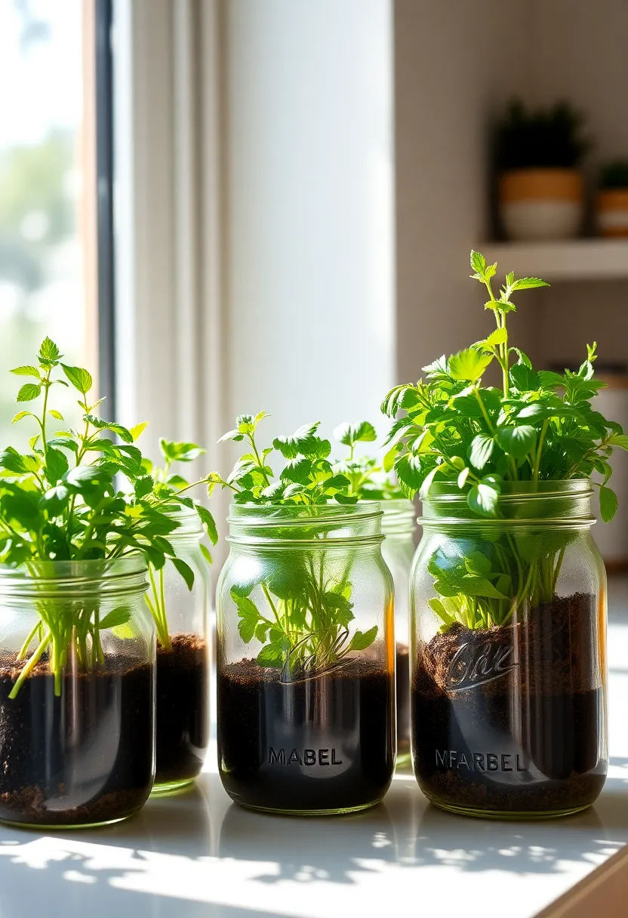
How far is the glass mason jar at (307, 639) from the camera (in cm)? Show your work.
Endpoints: (303, 509), (301, 816)
Real size ≈ 15.2 cm
Apparent size = √((303 − 301)² + (816 − 509)²) = 307 px
Focal length ≈ 2440 px
Depth = focal length × real size / apparent size = 2440 × 15.2 / 307 = 120.8 cm
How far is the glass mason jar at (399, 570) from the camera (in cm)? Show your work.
Endpoints: (398, 499), (406, 766)
Real size ≈ 14.9 cm
Apparent size = √((406 − 398)² + (766 − 499)²) = 267 px
Depth = focal length × real size / apparent size = 2440 × 14.9 / 267 = 136.2 cm
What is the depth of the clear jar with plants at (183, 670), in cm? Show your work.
Endpoints: (176, 512), (183, 790)
Real size ≈ 14.7 cm
Apparent size = √((183 − 176)² + (790 − 512)²) = 278 px
Depth = focal length × real size / apparent size = 2440 × 14.7 / 278 = 129.0 cm
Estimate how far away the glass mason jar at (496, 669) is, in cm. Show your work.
Endpoints: (509, 483), (509, 818)
Real size ≈ 16.4 cm
Apparent size = 818 − 483 = 335 px
Depth = focal length × real size / apparent size = 2440 × 16.4 / 335 = 119.5 cm
